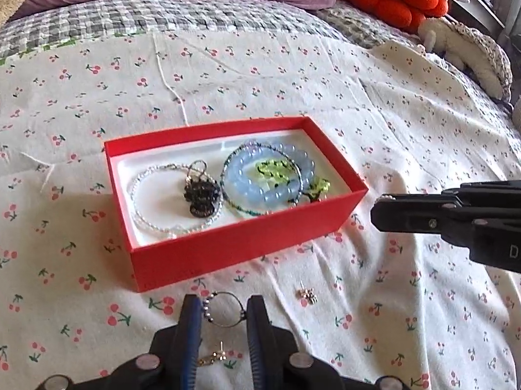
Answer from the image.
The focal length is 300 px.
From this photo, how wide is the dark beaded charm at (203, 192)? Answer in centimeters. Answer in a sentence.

To grasp the dark beaded charm at (203, 192), the gripper must open about 2.3 cm.

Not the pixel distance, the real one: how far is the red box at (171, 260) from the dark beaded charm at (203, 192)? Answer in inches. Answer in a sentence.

The real-world distance between the red box at (171, 260) and the dark beaded charm at (203, 192) is approximately 1.8 in.

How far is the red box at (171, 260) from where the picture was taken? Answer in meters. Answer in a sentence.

The depth of the red box at (171, 260) is 0.173 m.

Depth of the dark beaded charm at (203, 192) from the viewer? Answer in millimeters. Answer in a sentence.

The dark beaded charm at (203, 192) has a depth from the camera of 185 mm.

